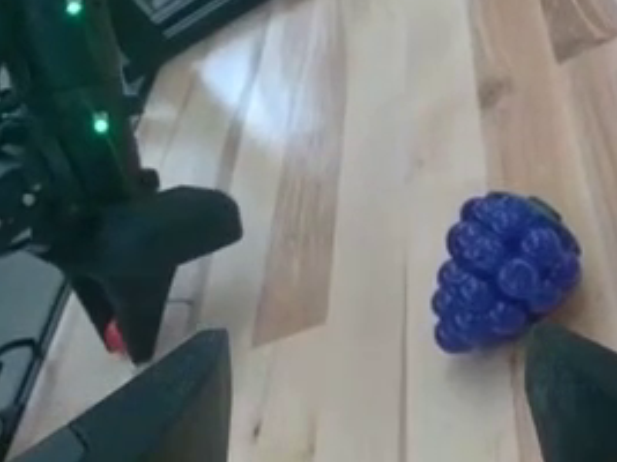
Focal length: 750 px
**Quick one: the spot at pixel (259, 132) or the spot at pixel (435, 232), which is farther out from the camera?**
The spot at pixel (259, 132)

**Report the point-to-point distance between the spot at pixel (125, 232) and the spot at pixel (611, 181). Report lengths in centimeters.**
Roughly 21.7 centimetres

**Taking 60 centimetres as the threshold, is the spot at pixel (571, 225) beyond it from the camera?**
No

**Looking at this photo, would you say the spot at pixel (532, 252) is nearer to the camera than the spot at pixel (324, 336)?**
Yes

